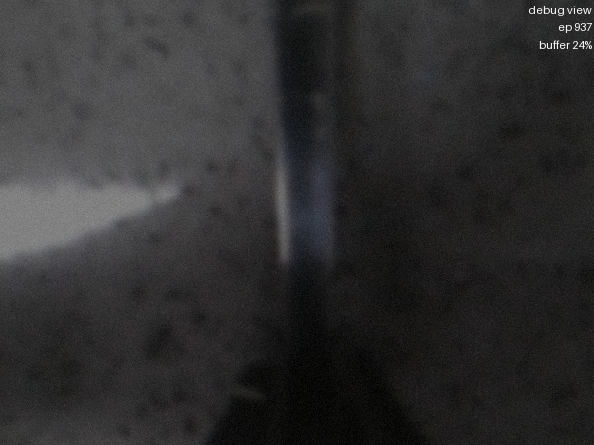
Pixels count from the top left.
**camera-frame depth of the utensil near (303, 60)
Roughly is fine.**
Estimated at 113 millimeters.

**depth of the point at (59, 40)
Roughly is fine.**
Close to 112 millimeters.

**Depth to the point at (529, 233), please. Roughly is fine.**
120 millimeters, roughly.

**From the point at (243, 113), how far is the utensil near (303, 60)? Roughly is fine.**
11 millimeters or so.

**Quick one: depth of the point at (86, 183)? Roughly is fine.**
117 millimeters.

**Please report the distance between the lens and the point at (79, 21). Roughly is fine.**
Maybe 112 millimeters.

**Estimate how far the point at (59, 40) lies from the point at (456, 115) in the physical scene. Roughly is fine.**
That's roughly 55 millimeters.

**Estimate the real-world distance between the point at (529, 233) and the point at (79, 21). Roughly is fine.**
The distance is about 69 millimeters.

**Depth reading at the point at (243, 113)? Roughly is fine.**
115 millimeters, roughly.

